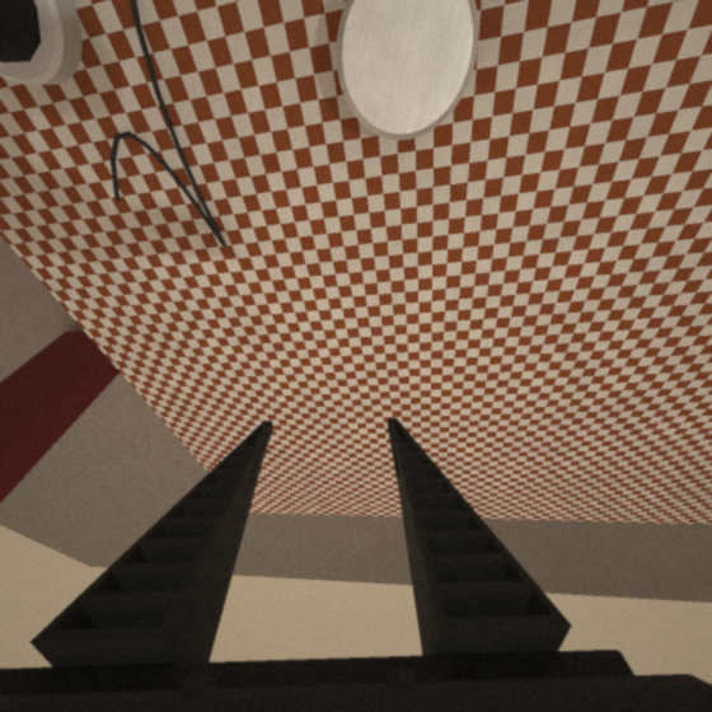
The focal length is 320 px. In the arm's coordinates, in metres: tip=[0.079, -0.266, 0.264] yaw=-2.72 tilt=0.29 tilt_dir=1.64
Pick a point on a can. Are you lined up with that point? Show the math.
Can: at (406, 61)
Where the gripper would land: (363, 230)
Offset right in the image: about 0.027 m
Offset up in the image: about 0.114 m
Image right, in the arm's axes = (cos(yaw), sin(yaw)) = (cos(-2.72), sin(-2.72)) = (-0.912, -0.409)
Image up, in the arm's axes = (-sin(yaw), cos(yaw)) = (0.409, -0.912)
Move = offset right * image right + offset up * image up = 0.027 * (-0.912, -0.409) + 0.114 * (0.409, -0.912) = (0.022, -0.115) m
New position = tip + move = (0.079, -0.266) + (0.022, -0.115) = (0.101, -0.381) m
Distance to move = sqrt(0.022^2 + (-0.115)^2) = 0.117 m
Lined up (within 0.02 m)? 0.117 >= 0.02, so no
